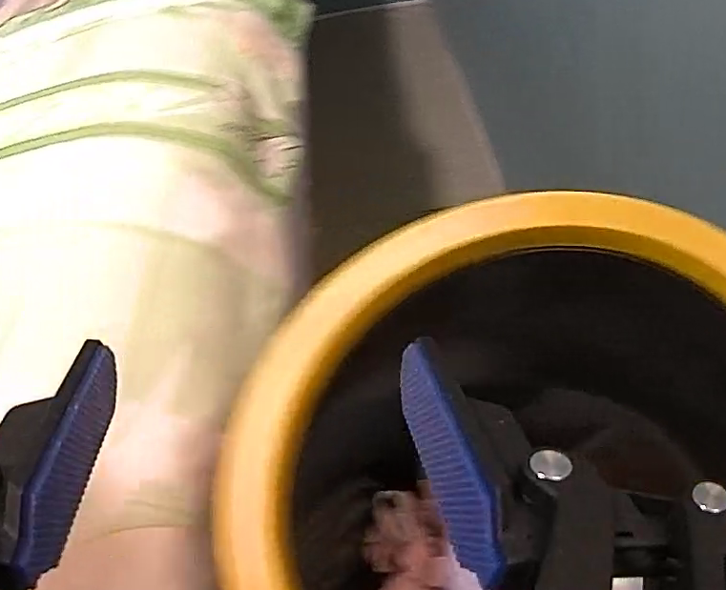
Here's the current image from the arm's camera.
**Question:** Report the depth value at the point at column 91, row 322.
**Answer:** 30.3 cm

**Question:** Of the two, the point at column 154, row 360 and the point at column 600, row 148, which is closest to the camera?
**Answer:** The point at column 154, row 360

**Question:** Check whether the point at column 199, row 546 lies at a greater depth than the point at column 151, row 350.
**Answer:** No

